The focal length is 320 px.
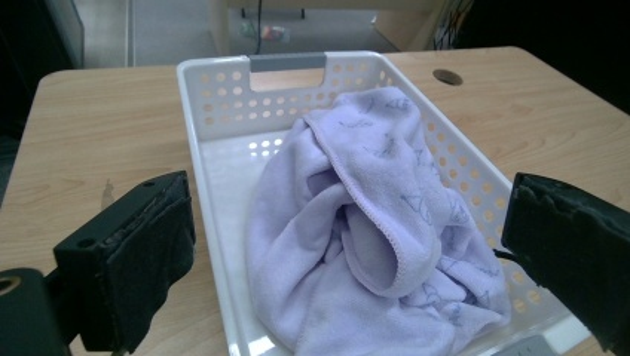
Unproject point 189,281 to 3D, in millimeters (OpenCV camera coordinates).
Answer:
(-91, 74, 232)

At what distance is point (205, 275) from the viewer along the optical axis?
0.776ft

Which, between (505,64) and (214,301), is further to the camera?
(505,64)

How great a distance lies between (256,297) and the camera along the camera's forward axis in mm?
220

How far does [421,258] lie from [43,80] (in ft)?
1.443

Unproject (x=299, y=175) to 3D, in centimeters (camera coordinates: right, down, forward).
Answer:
(-1.2, -0.2, 23.7)

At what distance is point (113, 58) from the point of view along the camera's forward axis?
137.2 centimetres

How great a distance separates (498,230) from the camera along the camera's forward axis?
24.1 cm

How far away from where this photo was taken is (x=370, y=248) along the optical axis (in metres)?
0.199

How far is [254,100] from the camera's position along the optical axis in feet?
1.066

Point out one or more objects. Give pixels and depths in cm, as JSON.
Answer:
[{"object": "towel", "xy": [372, 245], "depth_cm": 19.9}, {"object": "basket", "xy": [223, 200], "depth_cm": 28.3}]

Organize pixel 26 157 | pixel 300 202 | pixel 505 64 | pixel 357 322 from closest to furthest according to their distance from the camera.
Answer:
1. pixel 357 322
2. pixel 300 202
3. pixel 26 157
4. pixel 505 64

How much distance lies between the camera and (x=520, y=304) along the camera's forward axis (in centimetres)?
23.0

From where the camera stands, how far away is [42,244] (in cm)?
23.5

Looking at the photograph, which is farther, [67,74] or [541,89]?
[541,89]

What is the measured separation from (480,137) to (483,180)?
0.191m

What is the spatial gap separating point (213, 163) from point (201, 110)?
52 mm

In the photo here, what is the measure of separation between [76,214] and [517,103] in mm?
574
